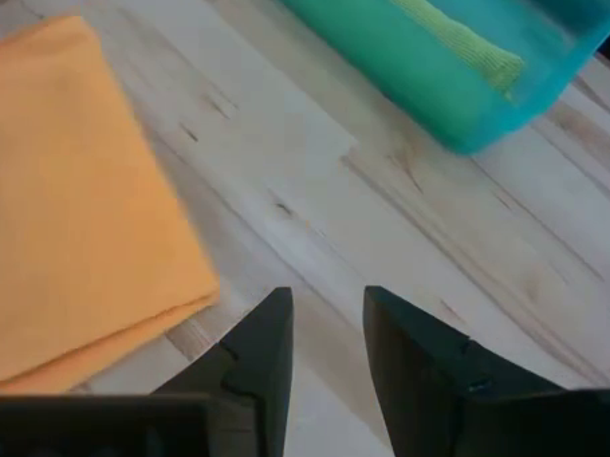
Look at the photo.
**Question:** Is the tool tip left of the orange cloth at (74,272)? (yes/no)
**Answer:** no

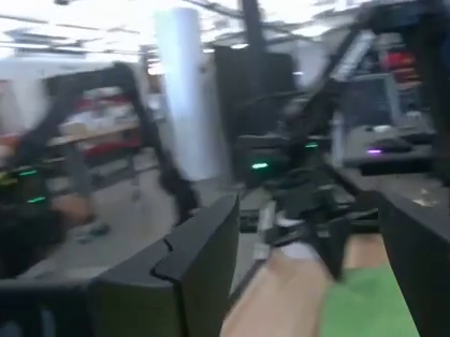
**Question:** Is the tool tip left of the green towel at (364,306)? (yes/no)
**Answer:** yes

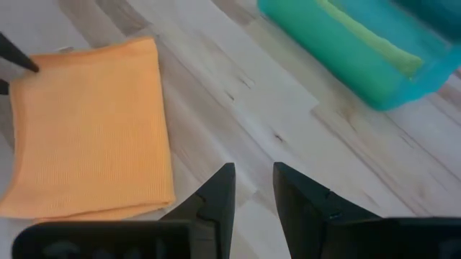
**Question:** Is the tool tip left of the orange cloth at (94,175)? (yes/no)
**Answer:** no

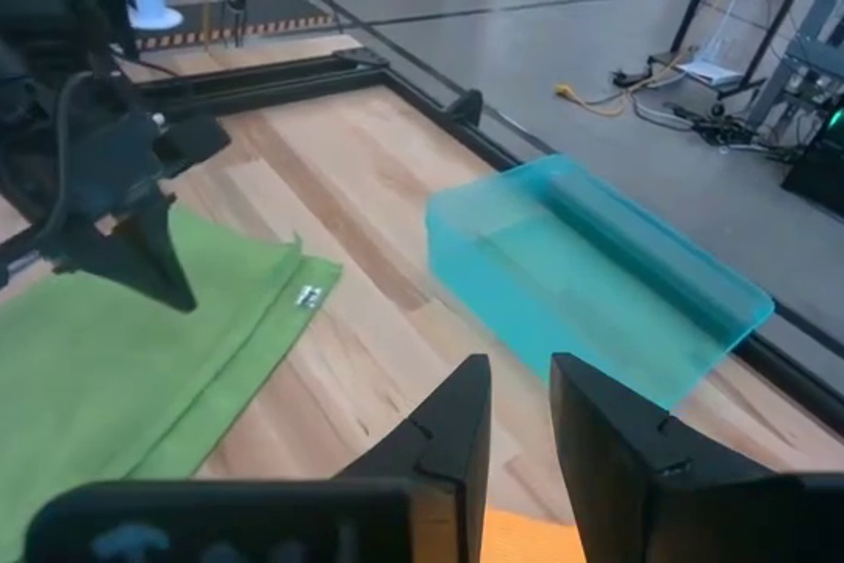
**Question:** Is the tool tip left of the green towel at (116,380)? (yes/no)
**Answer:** no

